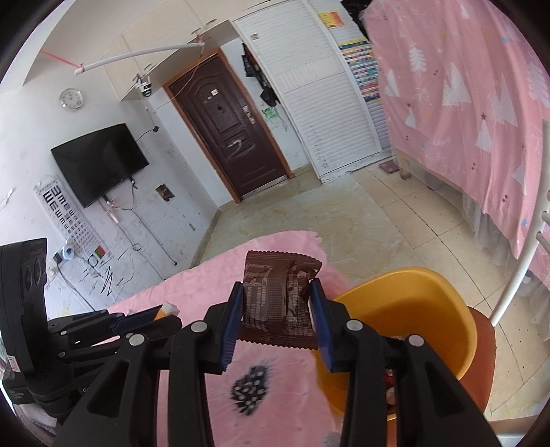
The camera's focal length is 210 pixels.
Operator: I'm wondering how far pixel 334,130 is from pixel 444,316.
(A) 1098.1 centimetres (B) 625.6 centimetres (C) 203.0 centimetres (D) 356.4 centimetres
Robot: (C) 203.0 centimetres
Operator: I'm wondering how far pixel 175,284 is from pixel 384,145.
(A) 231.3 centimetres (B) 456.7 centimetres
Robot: (A) 231.3 centimetres
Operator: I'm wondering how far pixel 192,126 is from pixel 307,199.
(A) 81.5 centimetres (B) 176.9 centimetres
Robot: (B) 176.9 centimetres
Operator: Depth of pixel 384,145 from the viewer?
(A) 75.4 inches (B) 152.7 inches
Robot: (A) 75.4 inches
